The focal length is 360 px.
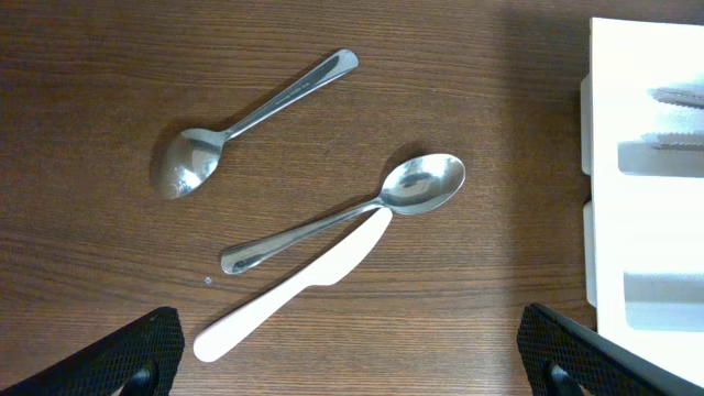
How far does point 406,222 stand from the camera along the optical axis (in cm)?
27.9

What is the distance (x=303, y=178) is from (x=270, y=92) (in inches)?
2.94

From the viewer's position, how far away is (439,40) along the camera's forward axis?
0.30 meters

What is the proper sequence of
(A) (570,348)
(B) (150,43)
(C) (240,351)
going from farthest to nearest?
(B) (150,43) → (C) (240,351) → (A) (570,348)

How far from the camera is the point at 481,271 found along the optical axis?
0.28m

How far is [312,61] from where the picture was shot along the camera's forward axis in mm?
290

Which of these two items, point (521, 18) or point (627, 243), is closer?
point (627, 243)

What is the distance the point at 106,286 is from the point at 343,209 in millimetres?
187

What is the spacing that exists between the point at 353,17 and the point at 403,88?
74 mm

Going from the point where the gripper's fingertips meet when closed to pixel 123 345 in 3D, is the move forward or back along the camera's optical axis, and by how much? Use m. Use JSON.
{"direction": "back", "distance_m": 0.023}

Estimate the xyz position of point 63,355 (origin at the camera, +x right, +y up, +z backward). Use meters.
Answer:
(-0.213, -0.115, -0.259)

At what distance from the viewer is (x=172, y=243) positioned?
0.27m

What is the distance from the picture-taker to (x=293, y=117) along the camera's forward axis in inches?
11.20

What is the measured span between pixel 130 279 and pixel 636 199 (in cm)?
40.3

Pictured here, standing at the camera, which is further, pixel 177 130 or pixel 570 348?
pixel 177 130

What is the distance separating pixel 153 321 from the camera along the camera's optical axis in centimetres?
8.3

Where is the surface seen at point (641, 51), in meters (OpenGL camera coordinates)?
(0.206, 0.106, -0.252)

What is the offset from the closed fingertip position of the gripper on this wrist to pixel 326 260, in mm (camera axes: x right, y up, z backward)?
(-20, -12, -175)

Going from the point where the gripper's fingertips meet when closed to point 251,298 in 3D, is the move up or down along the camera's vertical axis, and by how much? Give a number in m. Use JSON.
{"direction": "down", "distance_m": 0.041}

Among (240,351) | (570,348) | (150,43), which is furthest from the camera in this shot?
(150,43)

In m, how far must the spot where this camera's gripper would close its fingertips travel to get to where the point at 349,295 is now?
0.18

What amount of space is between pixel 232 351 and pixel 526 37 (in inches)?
13.62

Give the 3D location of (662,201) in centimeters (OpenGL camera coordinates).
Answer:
(25.2, -0.2, -28.8)

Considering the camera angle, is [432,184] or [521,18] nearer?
[432,184]

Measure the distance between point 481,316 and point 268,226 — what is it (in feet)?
0.58

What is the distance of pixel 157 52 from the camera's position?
28.5 centimetres

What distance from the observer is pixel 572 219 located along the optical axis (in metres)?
0.28
